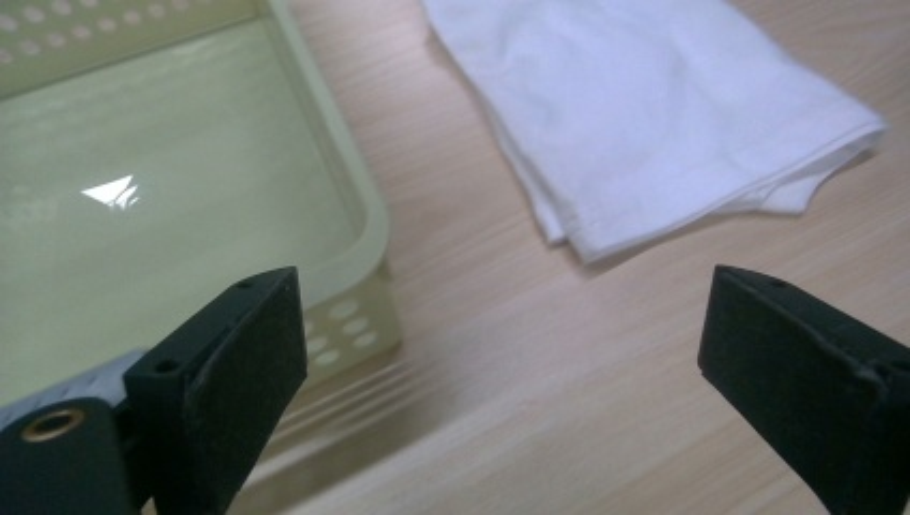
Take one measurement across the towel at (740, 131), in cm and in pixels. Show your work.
Physical span ≈ 18.2 cm
Endpoints: (494, 131), (881, 131)
Span in the image = 881 - 494 = 387 px
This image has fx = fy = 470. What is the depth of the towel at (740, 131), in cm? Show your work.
Distance = focal length · physical span / span in the image = 470 · 18.2 / 387 = 22.1 cm
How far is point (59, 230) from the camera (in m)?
0.236
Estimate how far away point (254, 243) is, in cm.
22.5
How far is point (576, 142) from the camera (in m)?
0.228
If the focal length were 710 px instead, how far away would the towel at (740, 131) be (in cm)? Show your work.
Distance = focal length · physical span / span in the image = 710 · 18.2 / 387 = 33.4 cm
